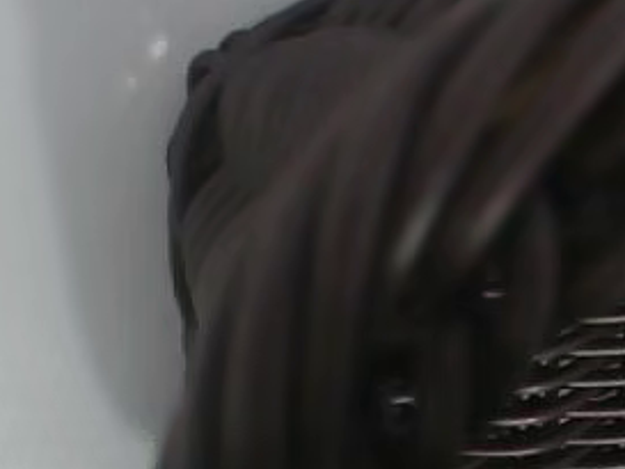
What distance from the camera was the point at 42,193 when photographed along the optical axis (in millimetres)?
172

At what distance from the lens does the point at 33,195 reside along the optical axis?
0.172 m

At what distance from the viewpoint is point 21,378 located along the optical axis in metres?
0.181

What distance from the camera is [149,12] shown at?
0.552 feet

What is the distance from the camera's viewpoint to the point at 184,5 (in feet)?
0.558
